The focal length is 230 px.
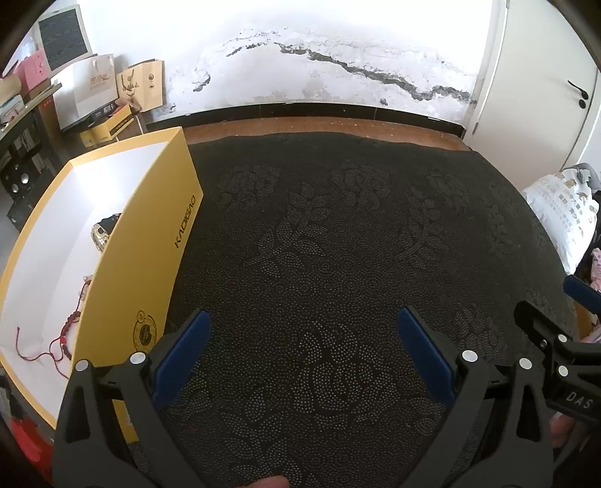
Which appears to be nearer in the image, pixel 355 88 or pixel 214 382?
pixel 214 382

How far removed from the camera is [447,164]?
0.371 metres

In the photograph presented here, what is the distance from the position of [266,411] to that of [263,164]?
31.8cm

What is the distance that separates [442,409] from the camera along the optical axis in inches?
5.73

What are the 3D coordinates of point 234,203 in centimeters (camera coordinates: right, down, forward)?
(-8.8, -5.2, 28.9)

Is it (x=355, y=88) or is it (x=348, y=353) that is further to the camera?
(x=355, y=88)

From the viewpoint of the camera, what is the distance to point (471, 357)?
0.060m

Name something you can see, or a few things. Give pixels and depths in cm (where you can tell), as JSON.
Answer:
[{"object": "red braided cord bracelet", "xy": [58, 341]}, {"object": "open yellow cardboard box", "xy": [150, 240], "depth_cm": 17.5}]

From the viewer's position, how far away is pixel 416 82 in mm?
1161

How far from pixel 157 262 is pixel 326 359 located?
178mm

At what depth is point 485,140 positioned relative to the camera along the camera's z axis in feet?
3.829

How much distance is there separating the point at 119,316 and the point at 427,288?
289 mm

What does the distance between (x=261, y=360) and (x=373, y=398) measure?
0.105m

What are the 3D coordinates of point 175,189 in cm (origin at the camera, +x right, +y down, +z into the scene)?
(-13.4, -5.7, 21.3)

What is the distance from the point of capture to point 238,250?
0.808ft

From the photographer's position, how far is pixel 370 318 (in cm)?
20.4

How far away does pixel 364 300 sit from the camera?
0.705 ft
